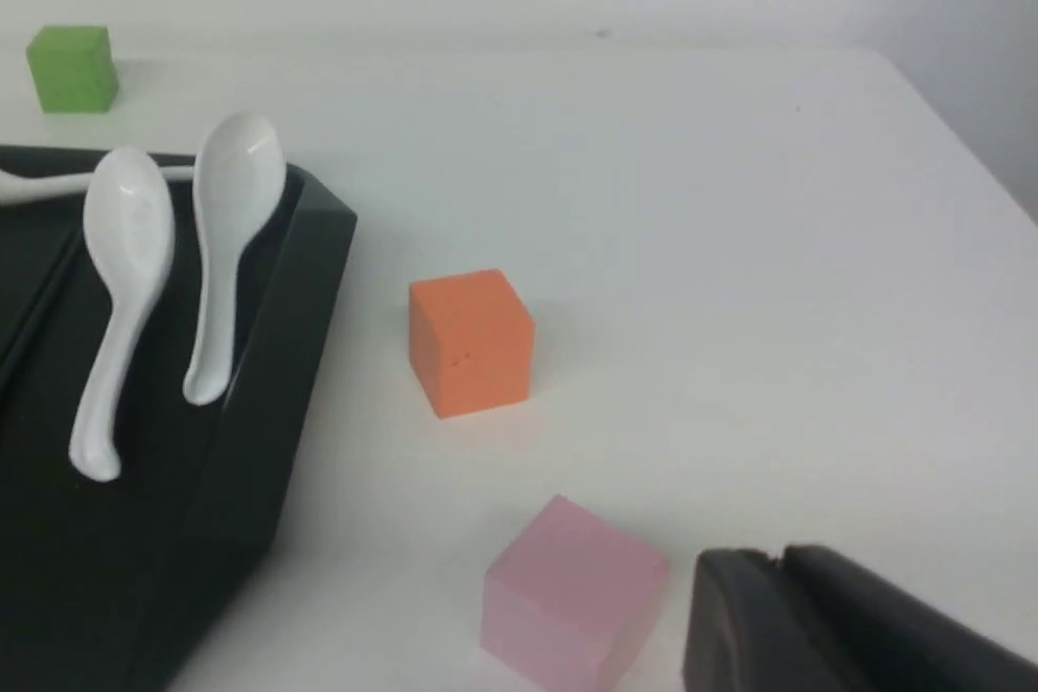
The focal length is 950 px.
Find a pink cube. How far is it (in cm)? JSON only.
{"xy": [574, 602], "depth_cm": 23.5}
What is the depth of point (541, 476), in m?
0.31
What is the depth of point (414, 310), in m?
0.33
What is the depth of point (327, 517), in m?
0.30
